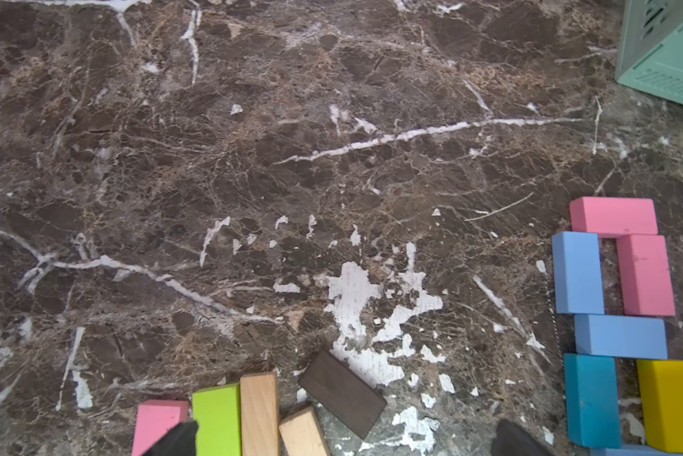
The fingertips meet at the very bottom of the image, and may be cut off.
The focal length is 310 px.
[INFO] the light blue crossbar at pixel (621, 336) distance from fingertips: 257 millimetres
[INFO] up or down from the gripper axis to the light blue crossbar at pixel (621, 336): down
